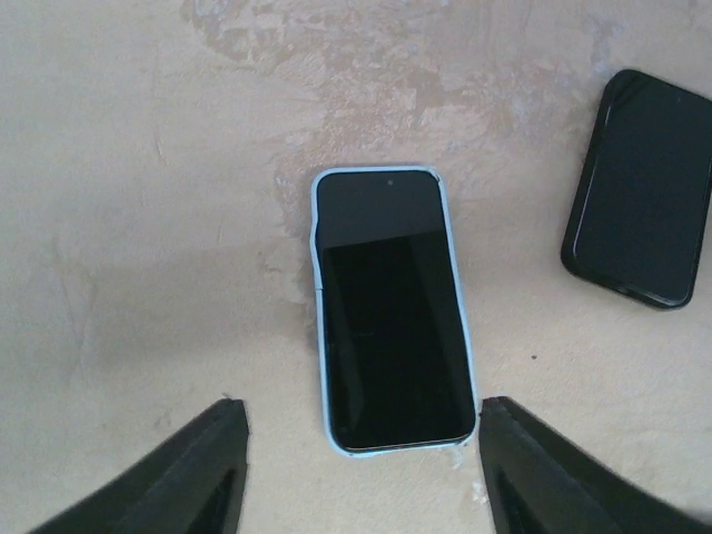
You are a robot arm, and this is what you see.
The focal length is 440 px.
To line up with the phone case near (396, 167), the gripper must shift right.
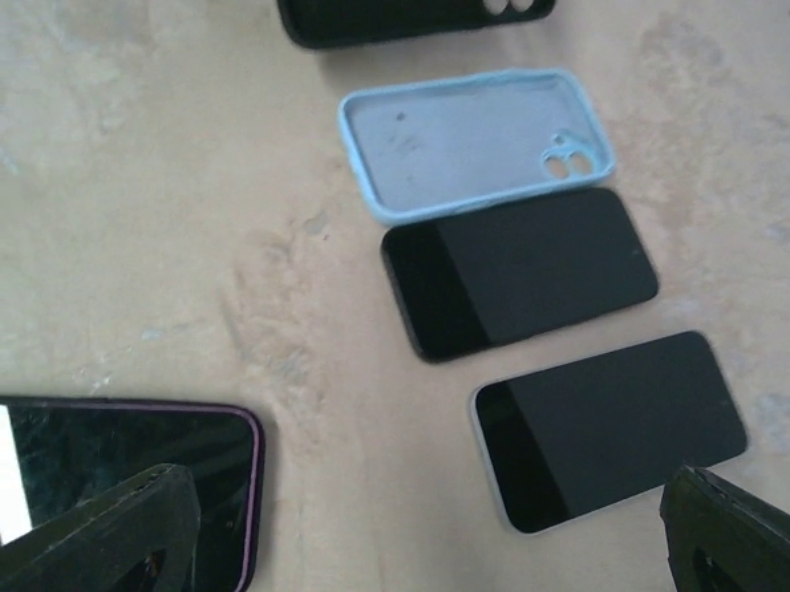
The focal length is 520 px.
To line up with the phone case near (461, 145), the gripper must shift right.
